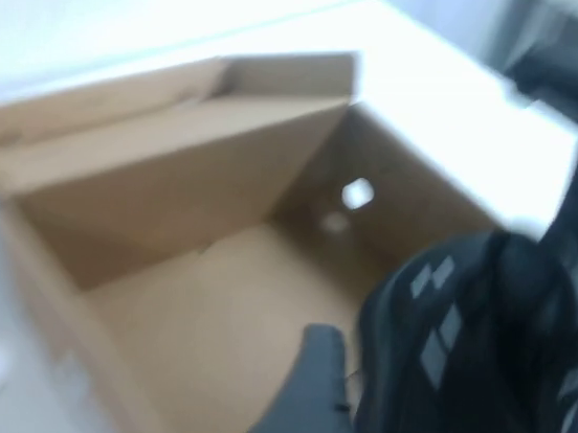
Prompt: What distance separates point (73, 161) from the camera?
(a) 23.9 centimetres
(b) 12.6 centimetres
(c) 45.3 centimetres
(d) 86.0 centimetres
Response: c

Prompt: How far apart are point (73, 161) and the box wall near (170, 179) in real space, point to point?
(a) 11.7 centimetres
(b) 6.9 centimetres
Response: b

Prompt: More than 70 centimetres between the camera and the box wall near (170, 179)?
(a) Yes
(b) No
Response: b

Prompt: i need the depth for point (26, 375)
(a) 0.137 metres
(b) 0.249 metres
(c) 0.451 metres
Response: c

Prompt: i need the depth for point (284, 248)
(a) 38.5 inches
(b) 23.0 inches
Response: b

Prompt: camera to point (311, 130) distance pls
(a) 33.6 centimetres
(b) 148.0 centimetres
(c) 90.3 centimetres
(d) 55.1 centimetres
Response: d

